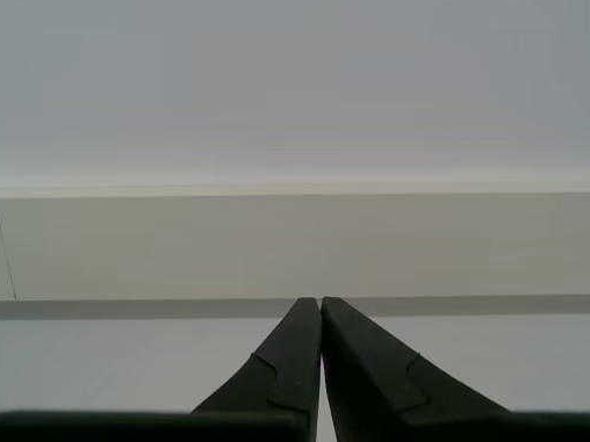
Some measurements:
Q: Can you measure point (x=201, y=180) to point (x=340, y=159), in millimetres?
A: approx. 137 millimetres
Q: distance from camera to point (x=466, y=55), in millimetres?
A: approx. 420 millimetres
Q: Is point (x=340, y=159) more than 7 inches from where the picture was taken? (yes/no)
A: yes
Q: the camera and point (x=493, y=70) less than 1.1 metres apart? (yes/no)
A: yes
